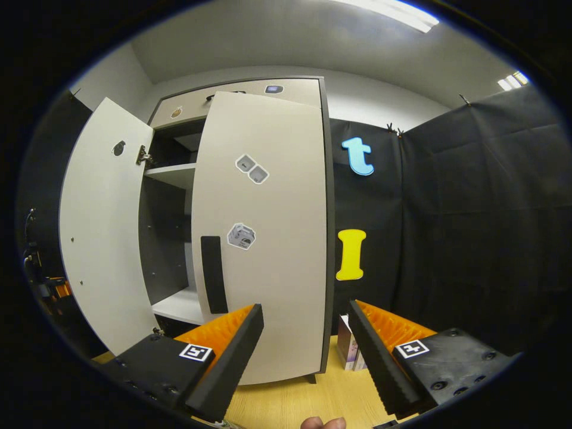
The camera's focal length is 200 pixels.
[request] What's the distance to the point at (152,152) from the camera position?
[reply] Somewhere near 42 centimeters.
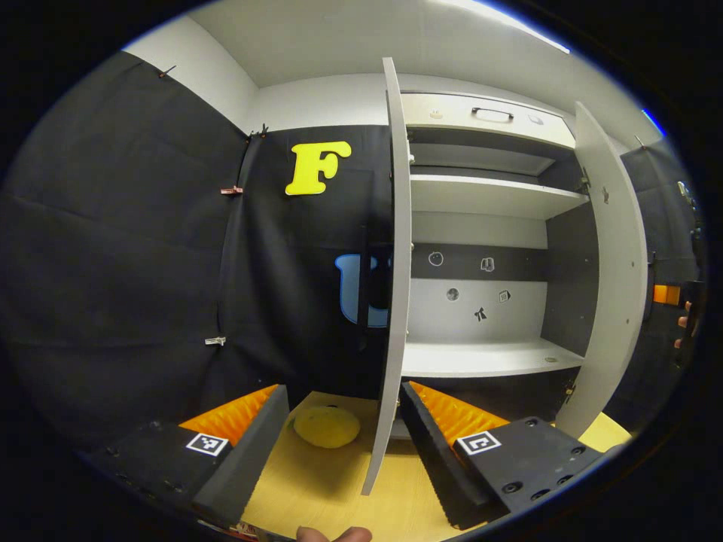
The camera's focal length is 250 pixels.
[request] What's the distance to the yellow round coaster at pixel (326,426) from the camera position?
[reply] Somewhere near 54 centimeters.
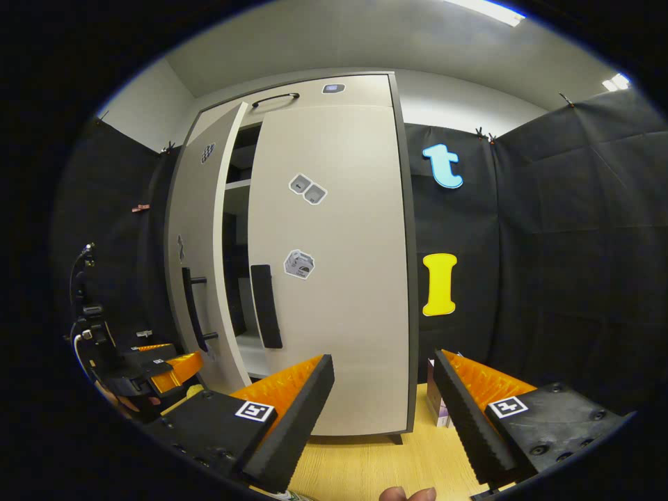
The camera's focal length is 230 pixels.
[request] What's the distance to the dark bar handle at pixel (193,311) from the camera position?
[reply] Somewhere near 18 centimeters.
